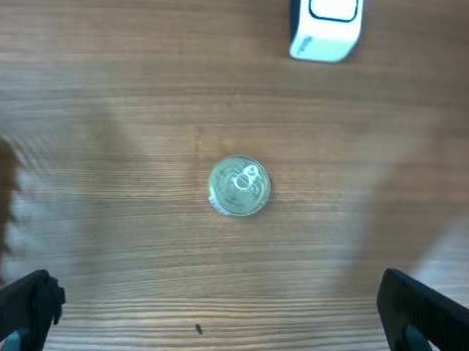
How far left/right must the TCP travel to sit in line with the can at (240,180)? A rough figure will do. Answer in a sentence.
The left-right offset of the can at (240,180) with respect to the end effector is 1 inch to the right.
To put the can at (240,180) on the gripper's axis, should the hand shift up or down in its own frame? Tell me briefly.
It's down.
